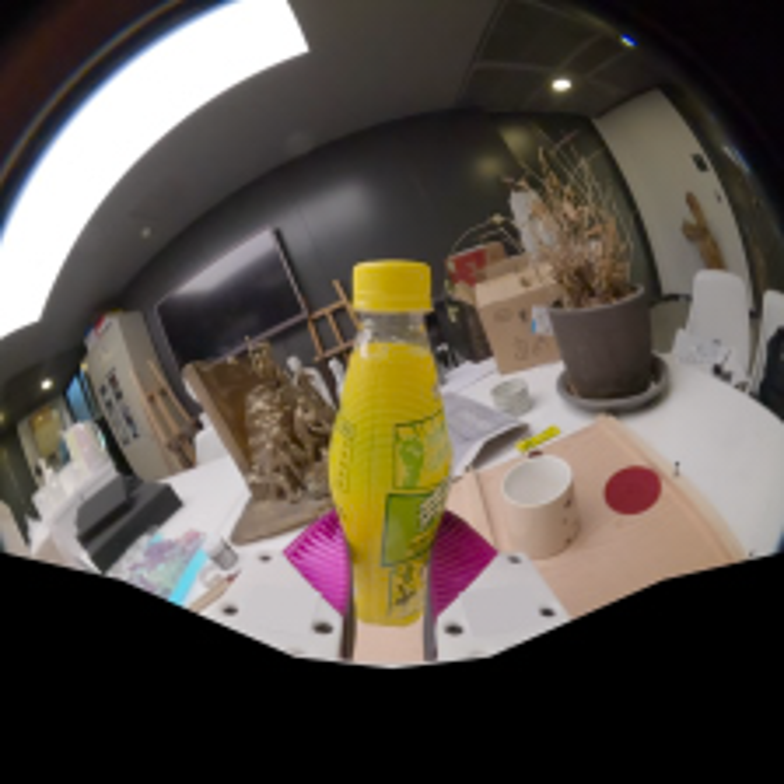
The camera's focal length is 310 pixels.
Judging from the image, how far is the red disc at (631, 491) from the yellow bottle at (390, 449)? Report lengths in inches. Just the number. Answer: 15.4
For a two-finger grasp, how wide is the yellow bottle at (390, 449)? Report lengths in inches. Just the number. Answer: 1.6
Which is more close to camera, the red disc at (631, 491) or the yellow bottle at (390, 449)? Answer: yellow bottle
